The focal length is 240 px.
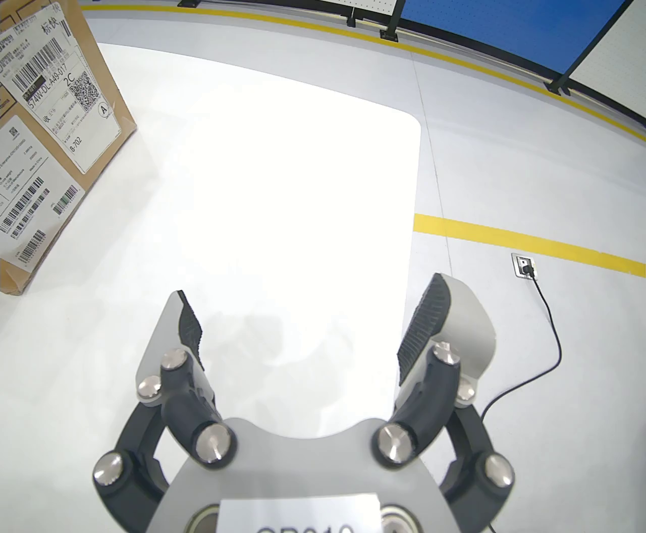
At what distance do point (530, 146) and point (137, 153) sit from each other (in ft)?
6.780

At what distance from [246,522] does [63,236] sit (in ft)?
1.022

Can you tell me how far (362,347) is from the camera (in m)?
0.229

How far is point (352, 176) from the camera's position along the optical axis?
309mm

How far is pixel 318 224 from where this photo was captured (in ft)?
0.899

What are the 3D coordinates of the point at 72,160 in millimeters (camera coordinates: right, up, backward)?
(-240, 109, -230)

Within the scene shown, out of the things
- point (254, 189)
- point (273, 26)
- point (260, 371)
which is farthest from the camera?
point (273, 26)

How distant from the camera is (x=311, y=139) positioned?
0.326 m

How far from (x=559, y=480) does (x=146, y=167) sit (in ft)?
4.497

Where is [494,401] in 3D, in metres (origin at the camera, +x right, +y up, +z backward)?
(0.612, -0.447, -0.782)

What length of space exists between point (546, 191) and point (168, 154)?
6.005 feet

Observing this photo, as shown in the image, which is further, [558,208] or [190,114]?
[558,208]

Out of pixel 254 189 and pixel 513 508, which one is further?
pixel 513 508

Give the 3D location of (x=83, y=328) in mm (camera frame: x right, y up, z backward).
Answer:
(-197, -52, -205)

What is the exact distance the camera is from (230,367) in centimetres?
20.9

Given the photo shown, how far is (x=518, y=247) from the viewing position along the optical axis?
3.568ft

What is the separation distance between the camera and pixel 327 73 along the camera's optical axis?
1416mm

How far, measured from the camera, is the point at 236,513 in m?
0.045

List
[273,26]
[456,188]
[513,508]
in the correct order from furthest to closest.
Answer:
[273,26]
[456,188]
[513,508]

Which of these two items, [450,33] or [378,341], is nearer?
[378,341]

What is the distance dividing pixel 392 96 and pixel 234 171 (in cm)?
156.6

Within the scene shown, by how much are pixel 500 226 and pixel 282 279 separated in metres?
1.295

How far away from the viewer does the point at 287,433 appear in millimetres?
197
